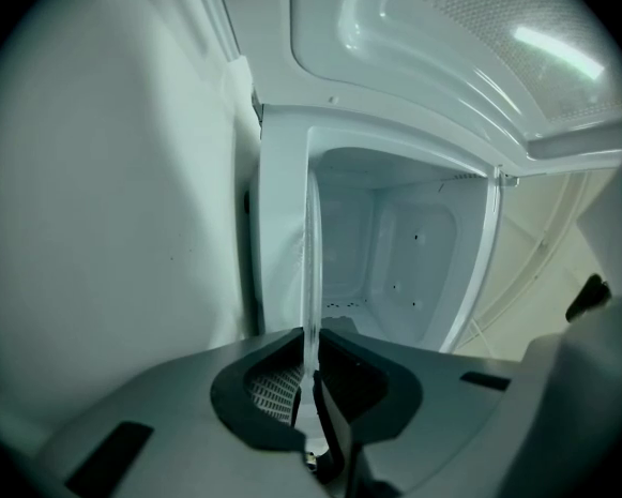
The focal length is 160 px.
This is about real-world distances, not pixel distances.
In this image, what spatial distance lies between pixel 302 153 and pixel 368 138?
0.044m

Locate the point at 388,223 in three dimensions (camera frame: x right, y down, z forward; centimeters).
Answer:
(16.0, -5.3, 31.3)

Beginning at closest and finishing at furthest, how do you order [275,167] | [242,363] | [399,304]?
[242,363] → [275,167] → [399,304]

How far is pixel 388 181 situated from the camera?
250 millimetres

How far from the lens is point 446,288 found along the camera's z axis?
0.511 ft

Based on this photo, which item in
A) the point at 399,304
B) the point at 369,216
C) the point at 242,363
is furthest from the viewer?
the point at 369,216

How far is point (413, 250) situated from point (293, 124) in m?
0.258

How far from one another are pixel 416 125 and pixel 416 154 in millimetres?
33

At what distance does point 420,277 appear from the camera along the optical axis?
22.6cm

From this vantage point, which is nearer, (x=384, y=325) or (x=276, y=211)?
(x=276, y=211)

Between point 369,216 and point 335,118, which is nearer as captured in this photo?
point 335,118

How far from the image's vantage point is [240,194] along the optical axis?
0.110 metres

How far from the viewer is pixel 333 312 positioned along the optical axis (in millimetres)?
366

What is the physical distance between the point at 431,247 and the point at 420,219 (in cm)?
5.2

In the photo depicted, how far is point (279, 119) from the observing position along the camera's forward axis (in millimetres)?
75

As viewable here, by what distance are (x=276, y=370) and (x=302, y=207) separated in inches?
3.64

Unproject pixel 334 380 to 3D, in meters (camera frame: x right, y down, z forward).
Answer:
(0.015, 0.083, 0.085)

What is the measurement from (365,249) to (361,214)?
0.273 feet

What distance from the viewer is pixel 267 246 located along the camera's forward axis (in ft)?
0.311

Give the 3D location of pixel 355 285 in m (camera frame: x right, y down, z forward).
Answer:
(0.116, 0.095, 0.404)

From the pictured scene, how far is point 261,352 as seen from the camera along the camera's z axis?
71 millimetres

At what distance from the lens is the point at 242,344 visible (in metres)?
0.079
